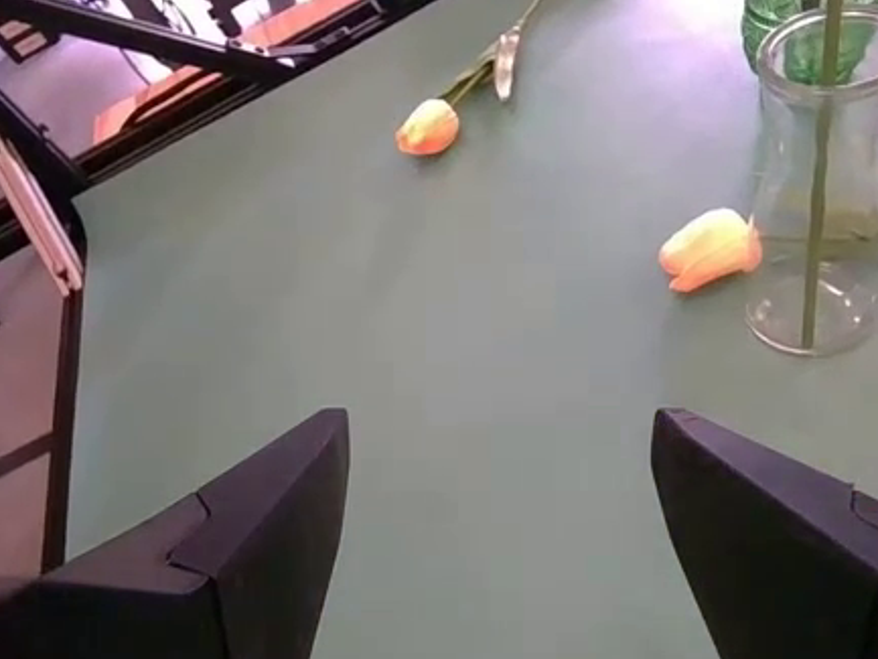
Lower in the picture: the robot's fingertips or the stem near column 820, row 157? the robot's fingertips
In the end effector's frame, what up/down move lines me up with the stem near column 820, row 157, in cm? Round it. 3 centimetres up
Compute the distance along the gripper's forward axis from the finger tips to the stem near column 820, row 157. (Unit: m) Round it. 0.14 metres
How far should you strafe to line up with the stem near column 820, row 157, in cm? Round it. 12 centimetres right
